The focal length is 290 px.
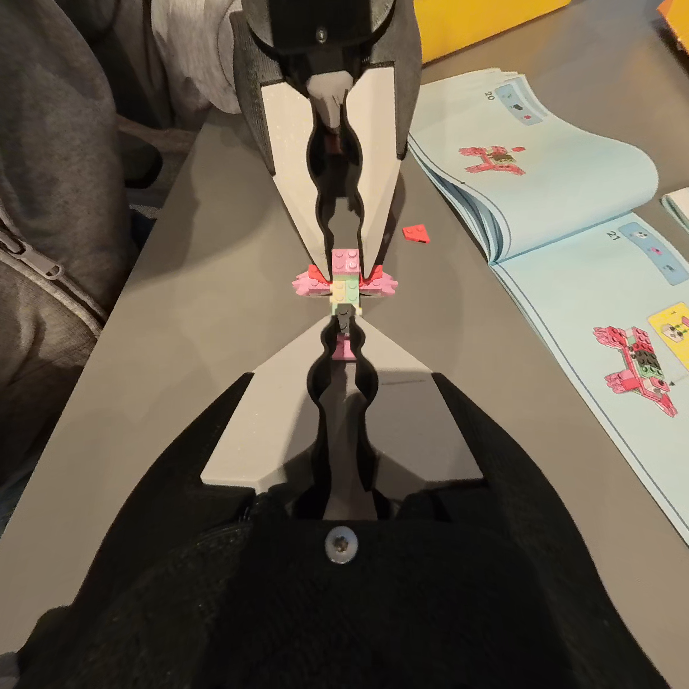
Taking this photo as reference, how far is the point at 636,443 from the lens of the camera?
16.6 centimetres

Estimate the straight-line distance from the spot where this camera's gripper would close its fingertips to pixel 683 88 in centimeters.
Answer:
41.2

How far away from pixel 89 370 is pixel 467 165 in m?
0.30

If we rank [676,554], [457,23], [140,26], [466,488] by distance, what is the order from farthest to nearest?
[457,23], [140,26], [676,554], [466,488]

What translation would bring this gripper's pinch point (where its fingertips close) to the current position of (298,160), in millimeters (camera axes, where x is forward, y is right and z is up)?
(2, -24, 85)

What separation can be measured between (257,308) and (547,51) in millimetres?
389

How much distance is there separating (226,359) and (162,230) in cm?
11.6

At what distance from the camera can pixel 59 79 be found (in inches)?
6.83

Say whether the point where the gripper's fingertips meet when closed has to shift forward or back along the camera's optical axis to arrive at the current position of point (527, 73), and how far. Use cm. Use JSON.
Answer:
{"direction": "forward", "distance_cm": 12.6}

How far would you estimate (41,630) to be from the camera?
134 mm

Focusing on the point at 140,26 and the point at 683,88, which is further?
the point at 683,88

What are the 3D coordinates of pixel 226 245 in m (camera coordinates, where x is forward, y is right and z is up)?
(0.209, -0.085, 0.072)

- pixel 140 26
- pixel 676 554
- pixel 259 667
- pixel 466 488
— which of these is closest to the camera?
pixel 259 667

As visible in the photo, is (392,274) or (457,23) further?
(457,23)

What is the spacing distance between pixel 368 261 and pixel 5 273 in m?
0.19

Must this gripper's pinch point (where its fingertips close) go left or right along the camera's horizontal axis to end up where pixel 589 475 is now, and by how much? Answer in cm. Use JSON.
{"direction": "right", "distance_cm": 13.6}

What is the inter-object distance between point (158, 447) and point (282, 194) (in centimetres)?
15.8

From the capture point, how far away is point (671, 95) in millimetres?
269

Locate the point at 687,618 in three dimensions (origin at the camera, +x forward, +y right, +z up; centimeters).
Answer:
(13.9, 16.5, -13.2)

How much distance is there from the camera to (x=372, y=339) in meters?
0.11

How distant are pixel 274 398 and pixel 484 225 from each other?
7.40 inches

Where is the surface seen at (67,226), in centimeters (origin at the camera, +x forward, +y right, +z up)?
(17.3, -16.6, 7.0)

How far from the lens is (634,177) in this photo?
198mm

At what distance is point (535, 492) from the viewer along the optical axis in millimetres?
62

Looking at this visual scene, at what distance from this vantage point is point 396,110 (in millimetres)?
147

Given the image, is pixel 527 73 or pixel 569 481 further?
pixel 527 73

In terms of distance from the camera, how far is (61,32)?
175mm
